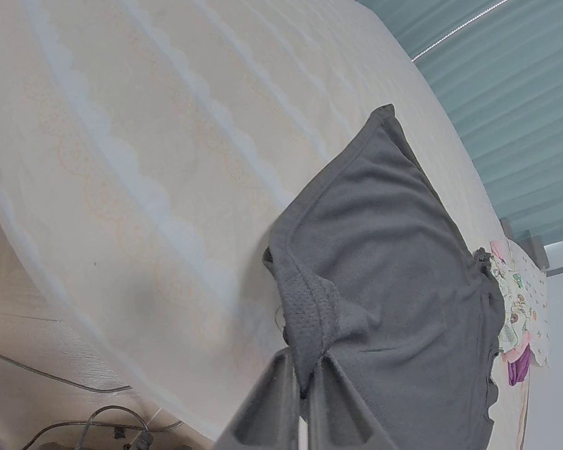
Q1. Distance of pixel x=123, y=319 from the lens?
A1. 10.0 centimeters

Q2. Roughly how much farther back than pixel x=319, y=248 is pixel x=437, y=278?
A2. 10.1 centimeters

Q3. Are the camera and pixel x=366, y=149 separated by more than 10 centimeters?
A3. Yes

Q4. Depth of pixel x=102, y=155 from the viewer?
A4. 10.8 centimeters

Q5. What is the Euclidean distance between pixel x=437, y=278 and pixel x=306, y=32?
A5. 39.7 centimeters

